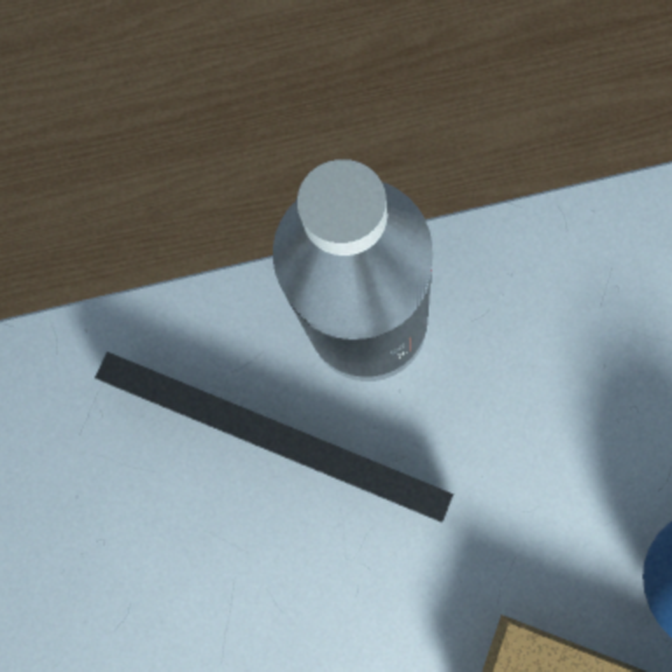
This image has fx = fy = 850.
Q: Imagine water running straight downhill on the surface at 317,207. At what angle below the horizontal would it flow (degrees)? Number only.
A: 0
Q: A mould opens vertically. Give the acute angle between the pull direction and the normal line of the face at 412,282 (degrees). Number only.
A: 63
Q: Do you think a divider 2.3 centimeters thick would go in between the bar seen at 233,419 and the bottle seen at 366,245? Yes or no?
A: Yes.
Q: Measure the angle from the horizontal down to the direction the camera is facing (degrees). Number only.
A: 76
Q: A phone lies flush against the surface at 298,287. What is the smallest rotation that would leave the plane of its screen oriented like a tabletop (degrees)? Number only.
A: 62
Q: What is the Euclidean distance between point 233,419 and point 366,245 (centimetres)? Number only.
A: 17.1
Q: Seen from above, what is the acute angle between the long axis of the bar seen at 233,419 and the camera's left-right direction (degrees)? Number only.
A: 23
